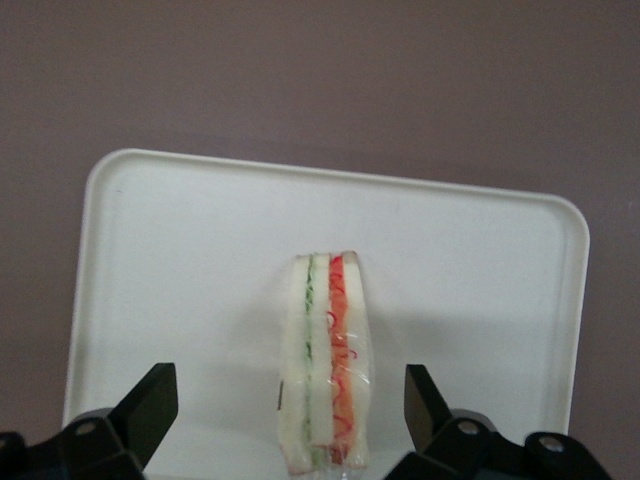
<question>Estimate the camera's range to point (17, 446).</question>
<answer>101 mm</answer>
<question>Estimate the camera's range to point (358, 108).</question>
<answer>302 mm</answer>
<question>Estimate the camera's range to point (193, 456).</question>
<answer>295 mm</answer>
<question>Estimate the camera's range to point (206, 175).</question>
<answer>297 mm</answer>
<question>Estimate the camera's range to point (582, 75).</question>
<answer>308 mm</answer>
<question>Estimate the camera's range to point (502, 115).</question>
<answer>306 mm</answer>
